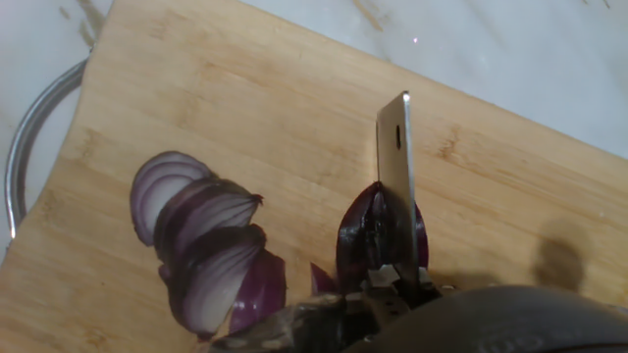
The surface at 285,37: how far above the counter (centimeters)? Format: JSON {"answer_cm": 2}
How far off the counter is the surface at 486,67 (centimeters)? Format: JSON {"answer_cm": 0}
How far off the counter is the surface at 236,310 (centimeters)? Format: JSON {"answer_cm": 4}
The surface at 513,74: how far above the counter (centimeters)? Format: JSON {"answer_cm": 0}
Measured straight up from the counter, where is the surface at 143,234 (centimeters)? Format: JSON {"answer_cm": 3}
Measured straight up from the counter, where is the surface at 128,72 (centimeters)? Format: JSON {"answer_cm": 2}
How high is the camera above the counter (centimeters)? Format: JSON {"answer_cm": 26}
